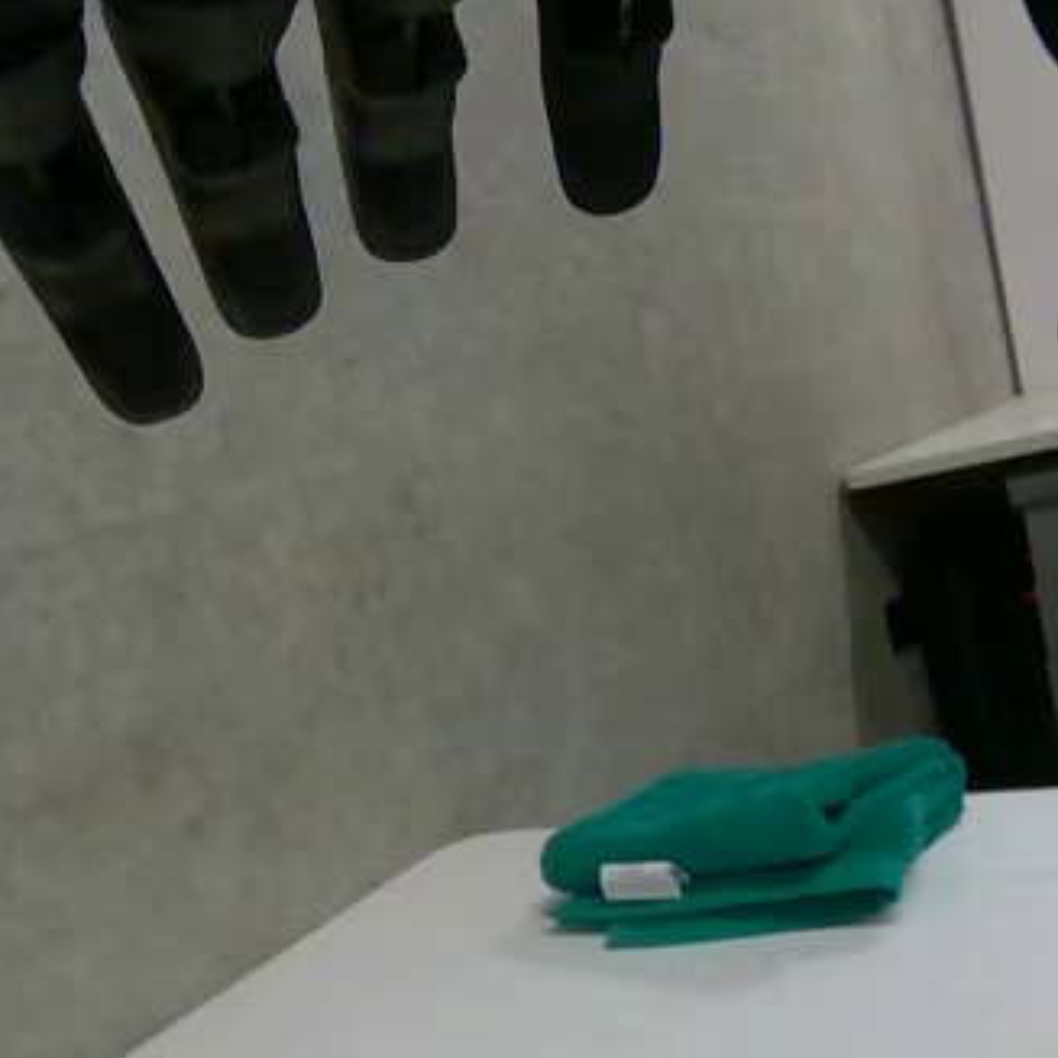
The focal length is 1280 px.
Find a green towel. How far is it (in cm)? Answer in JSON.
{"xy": [813, 842], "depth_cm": 66.1}
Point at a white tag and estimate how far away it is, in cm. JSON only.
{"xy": [626, 881], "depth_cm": 71.1}
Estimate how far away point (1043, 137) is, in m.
2.573
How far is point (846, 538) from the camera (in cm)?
184.2
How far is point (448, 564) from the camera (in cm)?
106.6
